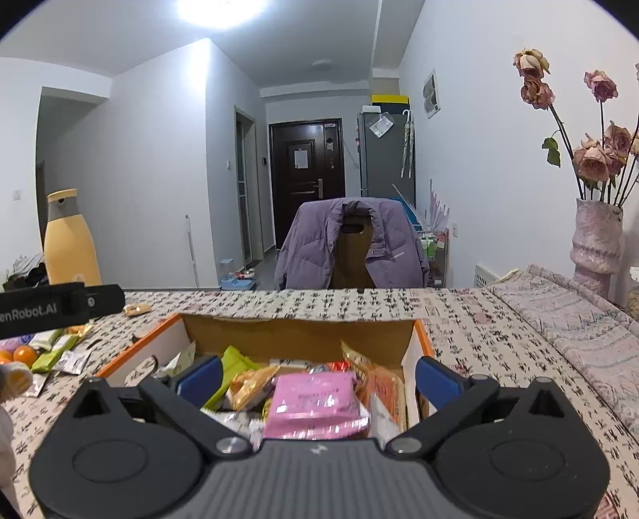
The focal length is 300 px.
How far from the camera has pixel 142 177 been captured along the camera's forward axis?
245.8cm

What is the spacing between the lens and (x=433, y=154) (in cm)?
203.2

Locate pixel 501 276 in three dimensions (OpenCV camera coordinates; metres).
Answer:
(0.789, -0.055, 1.130)

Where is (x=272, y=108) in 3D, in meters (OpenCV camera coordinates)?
(-0.751, -2.844, 4.049)

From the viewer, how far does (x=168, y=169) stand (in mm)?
2430

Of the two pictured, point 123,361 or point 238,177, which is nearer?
point 123,361

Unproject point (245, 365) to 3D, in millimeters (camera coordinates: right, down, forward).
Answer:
(-91, 93, 344)

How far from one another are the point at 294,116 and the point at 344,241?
3.86 m

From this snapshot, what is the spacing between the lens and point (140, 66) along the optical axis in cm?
205.7

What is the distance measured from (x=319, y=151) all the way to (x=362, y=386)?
4.61 m

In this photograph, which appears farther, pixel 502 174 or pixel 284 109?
pixel 284 109

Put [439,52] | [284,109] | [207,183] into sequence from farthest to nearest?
[284,109] → [207,183] → [439,52]

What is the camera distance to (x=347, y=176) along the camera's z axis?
4388mm

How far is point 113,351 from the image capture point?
404mm

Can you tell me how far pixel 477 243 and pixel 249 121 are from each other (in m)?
3.41

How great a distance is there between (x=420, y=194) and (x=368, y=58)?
199.7 cm

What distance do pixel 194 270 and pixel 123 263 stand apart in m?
0.94

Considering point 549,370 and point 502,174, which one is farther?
point 502,174

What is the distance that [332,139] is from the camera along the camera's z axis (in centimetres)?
420.7

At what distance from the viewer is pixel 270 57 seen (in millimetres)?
2760

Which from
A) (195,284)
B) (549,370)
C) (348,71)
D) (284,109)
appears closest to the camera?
(549,370)

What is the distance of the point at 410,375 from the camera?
0.31 m

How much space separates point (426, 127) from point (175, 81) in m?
2.41
